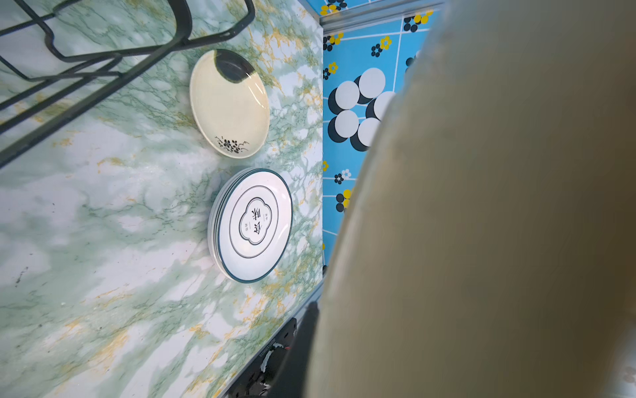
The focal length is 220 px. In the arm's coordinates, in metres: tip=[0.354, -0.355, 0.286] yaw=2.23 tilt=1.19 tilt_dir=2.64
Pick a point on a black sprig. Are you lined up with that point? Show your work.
Black sprig: pixel (232, 145)
Spot straight below the gripper: (51, 235)
Error right in the picture: about 0.190 m
Error up in the picture: about 0.089 m
Picture right, in the arm's axes = (cos(yaw), sin(yaw)) = (cos(2.23), sin(2.23)) = (-0.612, 0.790)
Picture up, in the arm's axes = (-sin(yaw), cos(yaw)) = (-0.790, -0.612)
Move = error right * picture right + error up * picture up = 0.190 * (-0.612, 0.790) + 0.089 * (-0.790, -0.612) = (-0.187, 0.096) m
Target = tip + move = (0.354, -0.355) + (-0.187, 0.096) = (0.167, -0.259) m
Length of the move = sqrt((-0.187)^2 + 0.096^2) = 0.210 m
Lined up (within 0.02 m)? 0.210 >= 0.02, so no
